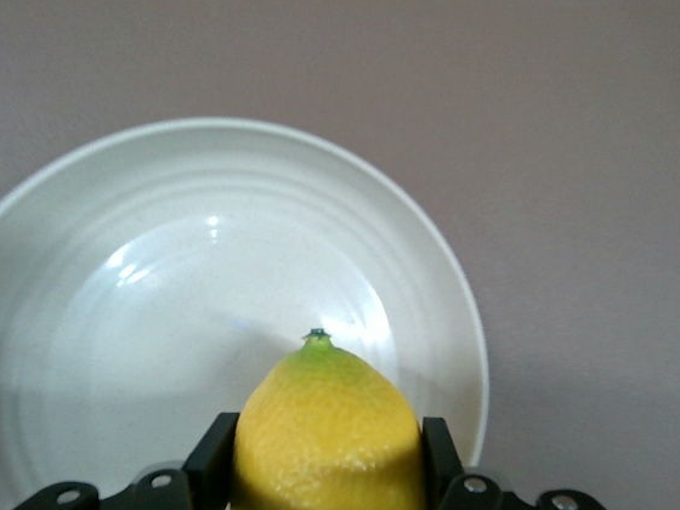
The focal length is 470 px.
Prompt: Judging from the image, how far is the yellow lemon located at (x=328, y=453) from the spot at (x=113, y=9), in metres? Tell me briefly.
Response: From the yellow lemon located at (x=328, y=453) to the spot at (x=113, y=9) it is 0.190 m.

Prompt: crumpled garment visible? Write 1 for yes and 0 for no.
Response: 0

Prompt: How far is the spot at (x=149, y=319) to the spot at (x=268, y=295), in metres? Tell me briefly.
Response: The spot at (x=149, y=319) and the spot at (x=268, y=295) sit about 0.045 m from each other.

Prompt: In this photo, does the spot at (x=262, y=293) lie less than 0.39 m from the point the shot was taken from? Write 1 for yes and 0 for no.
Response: 1

